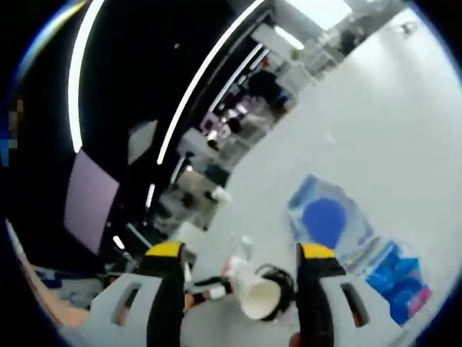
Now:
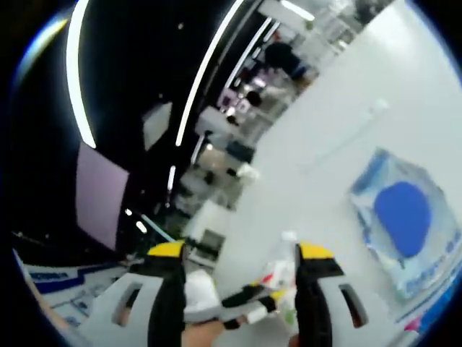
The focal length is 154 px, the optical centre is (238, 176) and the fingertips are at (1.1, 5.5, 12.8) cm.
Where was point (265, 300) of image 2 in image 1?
[224, 283]
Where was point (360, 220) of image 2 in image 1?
[292, 228]
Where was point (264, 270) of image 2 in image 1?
[225, 266]
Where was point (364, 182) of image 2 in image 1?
[297, 198]
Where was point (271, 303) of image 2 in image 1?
[228, 286]
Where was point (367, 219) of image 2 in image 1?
[297, 227]
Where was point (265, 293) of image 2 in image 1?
[225, 279]
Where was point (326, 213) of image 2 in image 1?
[271, 224]
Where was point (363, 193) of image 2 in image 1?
[296, 207]
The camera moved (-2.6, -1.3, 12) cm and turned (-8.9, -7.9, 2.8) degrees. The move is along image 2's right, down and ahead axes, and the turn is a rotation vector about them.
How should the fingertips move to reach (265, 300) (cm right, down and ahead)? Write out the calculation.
In image 1: (224, 283)
Lens distortion: too large to triangulate
Depth by eye ≈ 18.5 cm
Right of the camera ≈ 4.3 cm
Down from the camera ≈ 20.0 cm
Offset = (right, down, depth) − fingertips = (4.3, 20.0, 18.5) − (1.1, 5.5, 12.8) = (3.2, 14.5, 5.7) cm
Between the fingers? no
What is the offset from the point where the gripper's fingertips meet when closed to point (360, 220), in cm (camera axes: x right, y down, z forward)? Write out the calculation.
In image 1: (292, 228)
Lens distortion: too large to triangulate
Depth by eye ≈ 17.7 cm
Right of the camera ≈ 19.2 cm
Down from the camera ≈ 6.9 cm
Offset = (right, down, depth) − fingertips = (19.2, 6.9, 17.7) − (1.1, 5.5, 12.8) = (18.1, 1.4, 4.9) cm
Between the fingers? no
